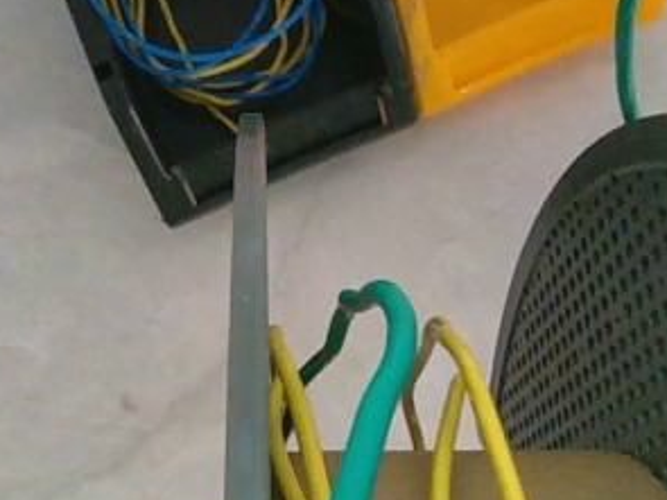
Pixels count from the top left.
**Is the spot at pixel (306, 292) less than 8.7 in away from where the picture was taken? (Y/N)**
N.

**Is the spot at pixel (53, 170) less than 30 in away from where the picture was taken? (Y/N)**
Y.

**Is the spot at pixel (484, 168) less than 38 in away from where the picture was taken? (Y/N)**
Y.

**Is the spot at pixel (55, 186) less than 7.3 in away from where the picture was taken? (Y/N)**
N.

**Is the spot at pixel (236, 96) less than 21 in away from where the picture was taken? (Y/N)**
Y.

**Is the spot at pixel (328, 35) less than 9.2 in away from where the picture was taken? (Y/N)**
N.

